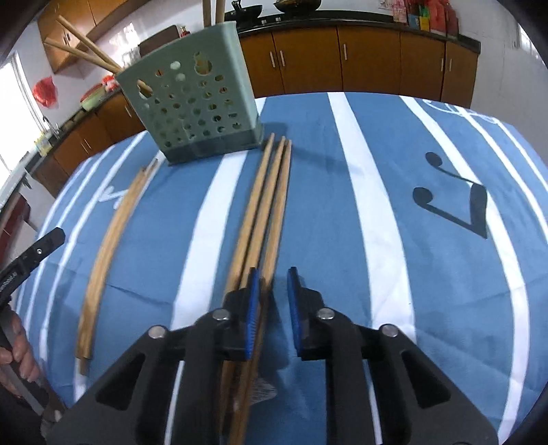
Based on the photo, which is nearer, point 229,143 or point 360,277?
point 360,277

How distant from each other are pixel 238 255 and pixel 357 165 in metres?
0.132

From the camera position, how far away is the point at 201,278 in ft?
0.467

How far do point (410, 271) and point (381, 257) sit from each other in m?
0.023

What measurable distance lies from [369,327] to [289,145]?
0.592 ft

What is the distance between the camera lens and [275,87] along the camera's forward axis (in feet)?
3.696

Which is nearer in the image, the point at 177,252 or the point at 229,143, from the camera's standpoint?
the point at 177,252

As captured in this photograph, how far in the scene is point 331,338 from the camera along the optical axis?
0.210 feet

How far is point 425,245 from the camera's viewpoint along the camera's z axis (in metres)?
0.121

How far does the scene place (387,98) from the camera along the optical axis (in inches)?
10.37

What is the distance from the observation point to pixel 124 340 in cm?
11.9

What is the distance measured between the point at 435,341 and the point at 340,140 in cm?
20.5

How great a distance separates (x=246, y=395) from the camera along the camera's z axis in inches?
3.55

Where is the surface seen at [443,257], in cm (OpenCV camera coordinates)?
(12.1, 2.4, 11.2)

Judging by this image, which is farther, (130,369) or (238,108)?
(238,108)

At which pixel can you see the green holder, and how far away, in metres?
(198, 99), 0.174 metres

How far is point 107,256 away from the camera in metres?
0.171

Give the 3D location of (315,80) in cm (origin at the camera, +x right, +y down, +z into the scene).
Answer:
(26.2, -88.6, 107.2)
